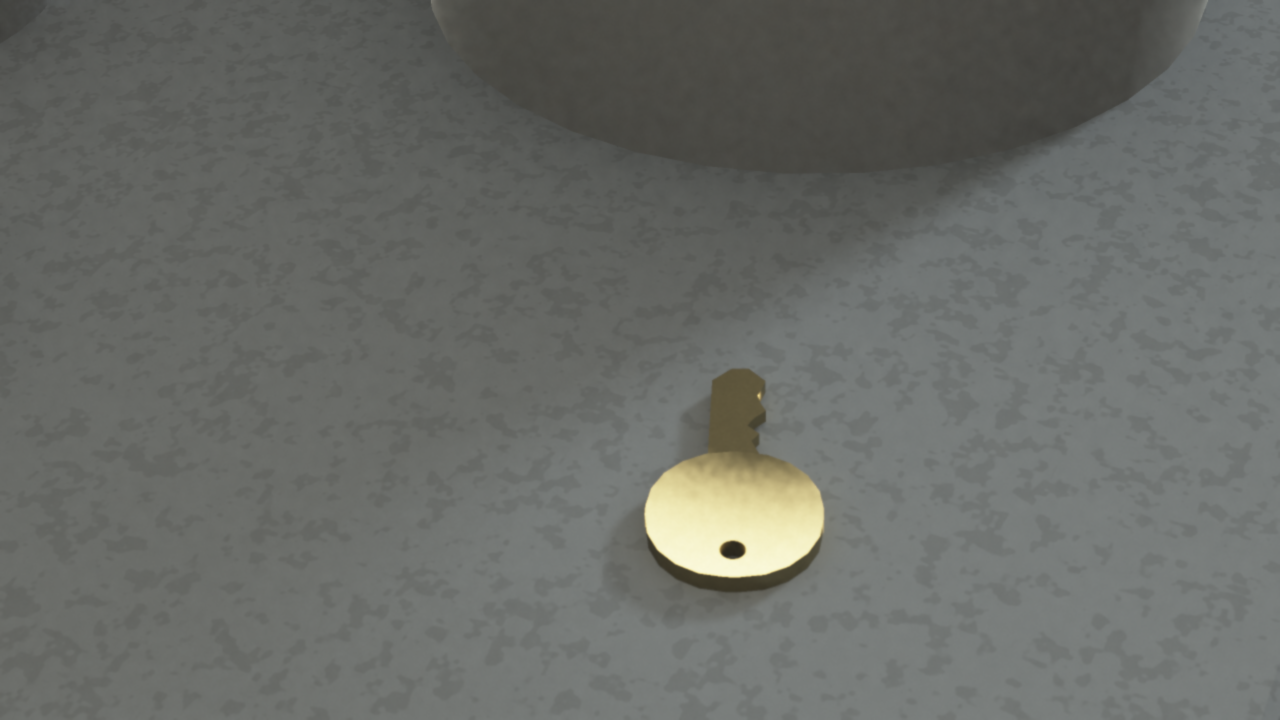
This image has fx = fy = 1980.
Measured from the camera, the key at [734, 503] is 29.1 centimetres away.
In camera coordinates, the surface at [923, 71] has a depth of 34.8 centimetres.
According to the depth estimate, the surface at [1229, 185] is 35.3 centimetres from the camera.
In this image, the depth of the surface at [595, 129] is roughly 37.1 centimetres.
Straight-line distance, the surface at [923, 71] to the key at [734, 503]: 9.8 centimetres.
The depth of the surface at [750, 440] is 30.2 centimetres.
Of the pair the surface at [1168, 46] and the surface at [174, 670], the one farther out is the surface at [1168, 46].
